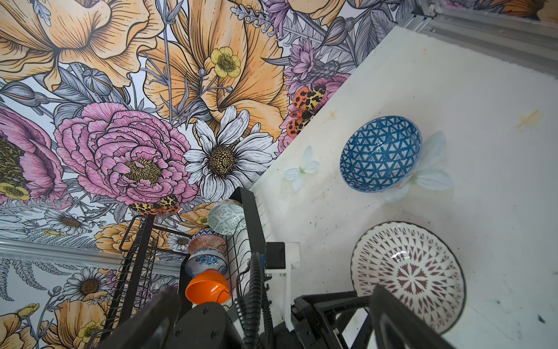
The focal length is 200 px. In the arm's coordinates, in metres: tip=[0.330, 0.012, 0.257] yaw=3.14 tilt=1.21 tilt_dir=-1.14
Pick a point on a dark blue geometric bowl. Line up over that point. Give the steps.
Dark blue geometric bowl: pixel (380, 154)
Where the gripper would land: (426, 305)
Offset right in the image ~ 0.004 m
Offset up in the image ~ 0.210 m
Image right, in the arm's axes = (cos(yaw), sin(yaw)) = (cos(3.14), sin(3.14)) = (-1.000, 0.002)
Image up, in the arm's axes = (-sin(yaw), cos(yaw)) = (-0.002, -1.000)
Move = offset right * image right + offset up * image up = 0.004 * (-1.000, 0.002) + 0.210 * (-0.002, -1.000) = (-0.004, -0.210) m
Goal = tip + move = (0.330, 0.012) + (-0.004, -0.210) = (0.326, -0.198) m
Distance to move = sqrt((-0.004)**2 + (-0.210)**2) = 0.210 m
Lined up to begin with (within 0.02 m)? 0.210 >= 0.02, so no
